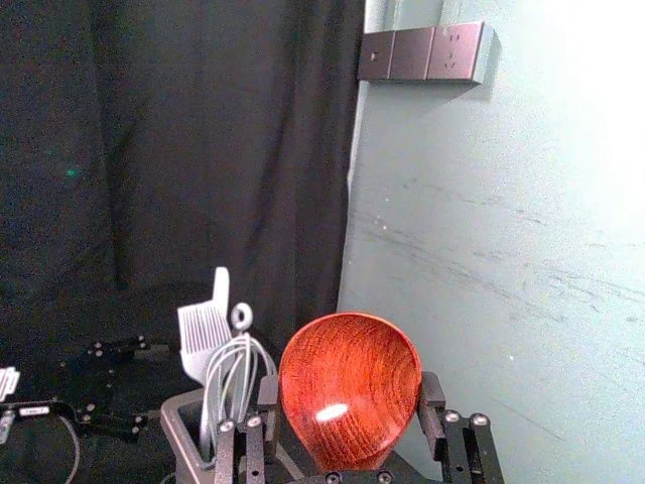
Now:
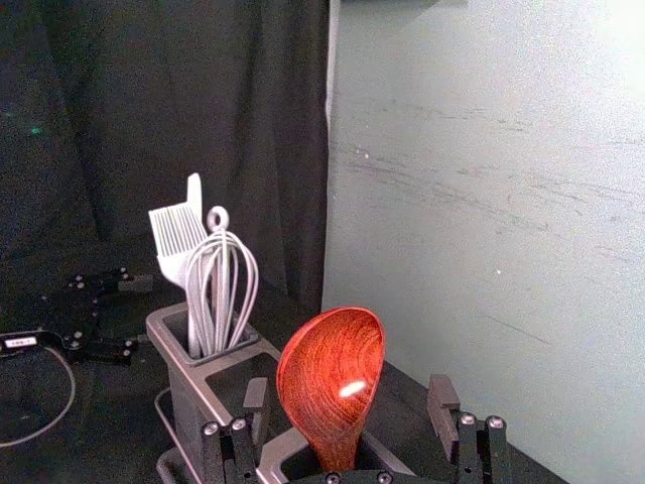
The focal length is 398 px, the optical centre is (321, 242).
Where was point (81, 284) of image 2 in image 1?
[99, 352]
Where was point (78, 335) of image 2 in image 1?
[90, 408]
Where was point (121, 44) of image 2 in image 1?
[163, 112]
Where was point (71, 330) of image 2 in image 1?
[84, 402]
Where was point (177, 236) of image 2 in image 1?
[203, 335]
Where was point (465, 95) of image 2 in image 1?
[483, 182]
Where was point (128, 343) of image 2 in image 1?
[138, 419]
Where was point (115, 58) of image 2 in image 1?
[156, 124]
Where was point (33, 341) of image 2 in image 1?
[46, 410]
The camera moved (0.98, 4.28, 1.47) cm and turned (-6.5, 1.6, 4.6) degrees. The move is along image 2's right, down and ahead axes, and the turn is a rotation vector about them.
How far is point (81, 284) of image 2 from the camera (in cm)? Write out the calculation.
Same point in image 1: (99, 352)
Lens distortion: small
Corrected for the turn = (99, 352) rotated by (6.5, -1.6, -4.6) degrees = (98, 324)
Disparity in y = 324 - 284 = 40 px
Pixels from centre = 324 - 242 = 82 px
Depth = (focal length * move down - pixels from centre * move ahead) / disparity = (398 * 4.28 - 82 * 1.47) / 40 = (1703.44 - 120.54) / 40 = 1582.9 / 40 = 39.6 cm
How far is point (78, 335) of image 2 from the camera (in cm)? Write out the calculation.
Same point in image 1: (90, 408)
Lens distortion: small
Corrected for the turn = (90, 408) rotated by (6.5, -1.6, -4.6) degrees = (97, 377)
Disparity in y = 377 - 335 = 42 px
Pixels from centre = 377 - 242 = 135 px
Depth = (focal length * move down - pixels from centre * move ahead) / disparity = (398 * 4.28 - 135 * 1.47) / 42 = (1703.44 - 198.45) / 42 = 1504.99 / 42 = 35.8 cm
